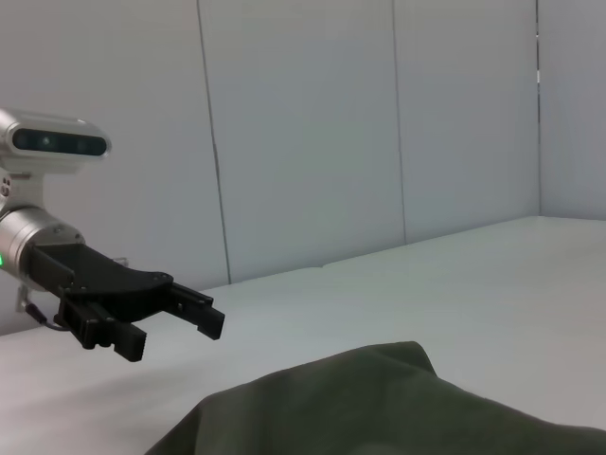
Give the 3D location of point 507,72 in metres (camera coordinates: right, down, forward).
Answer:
(0.427, -0.339, 1.246)

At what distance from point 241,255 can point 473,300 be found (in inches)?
15.87

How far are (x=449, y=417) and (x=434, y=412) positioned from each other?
0.01 metres

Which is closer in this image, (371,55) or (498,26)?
(371,55)

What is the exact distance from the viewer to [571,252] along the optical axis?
0.96m

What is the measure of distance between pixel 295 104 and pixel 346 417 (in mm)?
720

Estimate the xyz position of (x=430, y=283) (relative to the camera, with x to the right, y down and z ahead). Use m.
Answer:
(0.177, 0.079, 0.838)

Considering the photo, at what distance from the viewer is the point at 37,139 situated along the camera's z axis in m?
0.49

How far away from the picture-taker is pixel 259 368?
57.8 centimetres

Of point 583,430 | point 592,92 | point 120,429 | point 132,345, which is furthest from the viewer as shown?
point 592,92

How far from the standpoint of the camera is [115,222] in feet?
2.84

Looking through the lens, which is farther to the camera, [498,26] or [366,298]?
[498,26]

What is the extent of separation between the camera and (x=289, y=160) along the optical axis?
100.7 cm

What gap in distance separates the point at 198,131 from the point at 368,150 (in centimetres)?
33.8

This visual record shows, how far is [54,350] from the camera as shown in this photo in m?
0.69

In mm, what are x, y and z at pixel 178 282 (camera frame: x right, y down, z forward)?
(-208, 83, 918)

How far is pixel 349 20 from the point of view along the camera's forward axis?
104.6 centimetres

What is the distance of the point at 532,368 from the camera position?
519 millimetres

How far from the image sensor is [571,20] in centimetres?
119.5

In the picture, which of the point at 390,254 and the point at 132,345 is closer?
the point at 132,345

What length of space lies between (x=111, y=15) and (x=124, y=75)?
8.4 centimetres

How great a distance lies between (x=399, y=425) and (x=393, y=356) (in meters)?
0.09

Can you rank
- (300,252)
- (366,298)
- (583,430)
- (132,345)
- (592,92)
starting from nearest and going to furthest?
(583,430)
(132,345)
(366,298)
(300,252)
(592,92)
